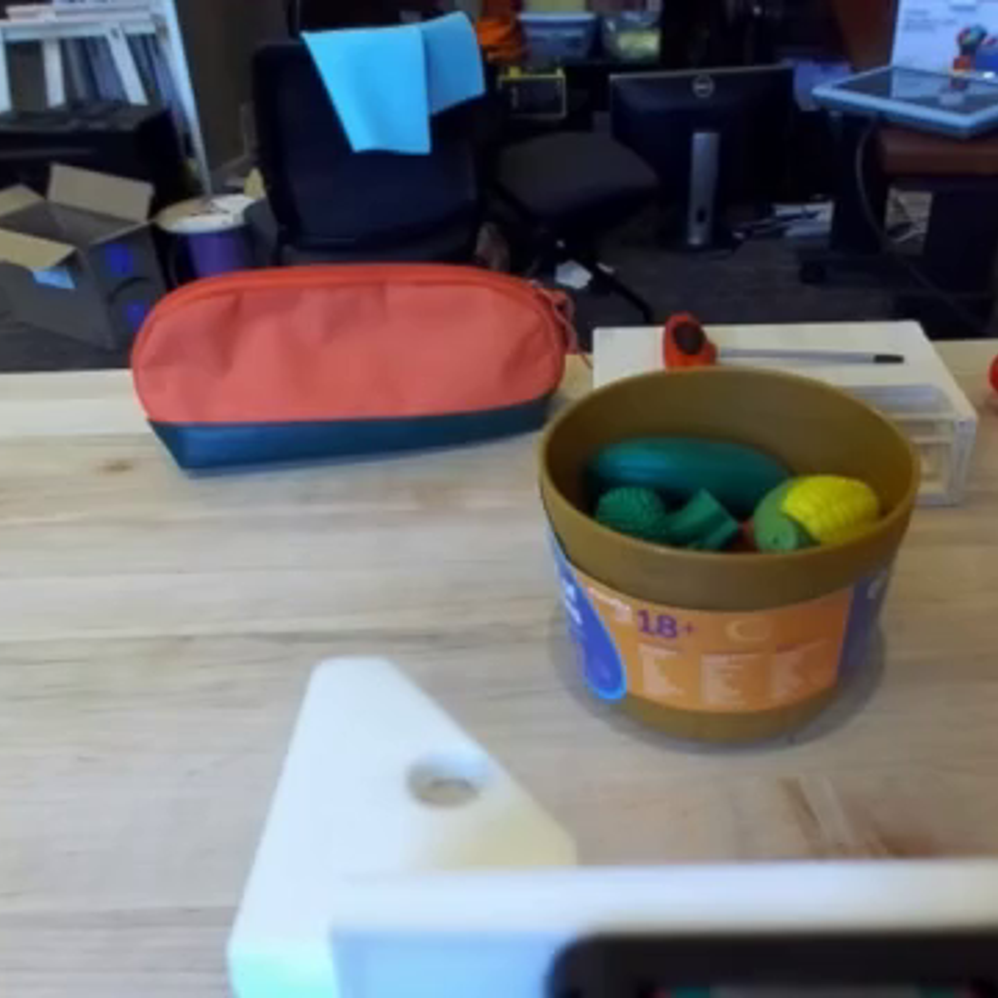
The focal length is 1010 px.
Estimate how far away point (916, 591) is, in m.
0.46
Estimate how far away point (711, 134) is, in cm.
302.4
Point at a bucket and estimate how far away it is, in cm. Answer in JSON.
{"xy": [722, 636], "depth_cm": 34.5}
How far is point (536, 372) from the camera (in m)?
0.56
